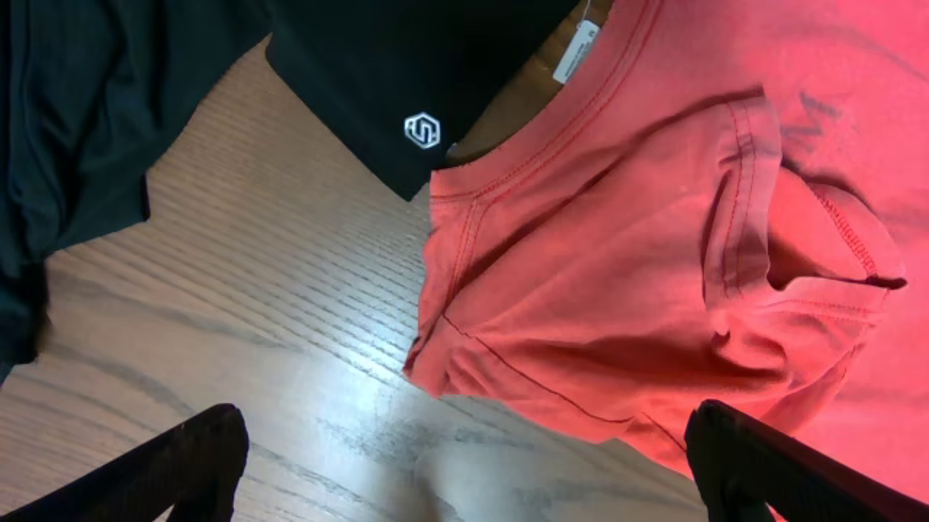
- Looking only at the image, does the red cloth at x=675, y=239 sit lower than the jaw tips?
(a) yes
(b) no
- b
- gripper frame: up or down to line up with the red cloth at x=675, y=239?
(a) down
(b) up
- a
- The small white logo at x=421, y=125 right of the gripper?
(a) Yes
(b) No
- b
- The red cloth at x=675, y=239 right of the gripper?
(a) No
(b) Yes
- b
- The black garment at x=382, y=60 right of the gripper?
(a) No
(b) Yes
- a
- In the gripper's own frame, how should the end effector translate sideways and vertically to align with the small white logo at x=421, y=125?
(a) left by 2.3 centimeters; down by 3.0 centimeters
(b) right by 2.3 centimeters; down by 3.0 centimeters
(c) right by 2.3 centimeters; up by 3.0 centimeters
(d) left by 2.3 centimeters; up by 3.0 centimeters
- d
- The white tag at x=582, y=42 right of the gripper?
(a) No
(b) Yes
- b
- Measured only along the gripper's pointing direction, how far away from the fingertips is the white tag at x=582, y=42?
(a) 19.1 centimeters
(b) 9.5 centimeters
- a
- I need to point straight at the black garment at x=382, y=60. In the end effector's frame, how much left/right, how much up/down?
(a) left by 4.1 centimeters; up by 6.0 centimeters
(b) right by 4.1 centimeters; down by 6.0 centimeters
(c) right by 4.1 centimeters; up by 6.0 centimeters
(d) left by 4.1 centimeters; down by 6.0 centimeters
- a
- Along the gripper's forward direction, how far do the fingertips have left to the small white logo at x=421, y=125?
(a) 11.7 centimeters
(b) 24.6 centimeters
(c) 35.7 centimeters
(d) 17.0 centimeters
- d
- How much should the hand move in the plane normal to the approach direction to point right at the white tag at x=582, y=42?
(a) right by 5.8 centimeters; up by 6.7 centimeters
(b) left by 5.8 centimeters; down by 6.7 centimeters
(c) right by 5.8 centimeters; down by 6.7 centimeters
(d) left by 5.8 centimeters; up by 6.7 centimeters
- a
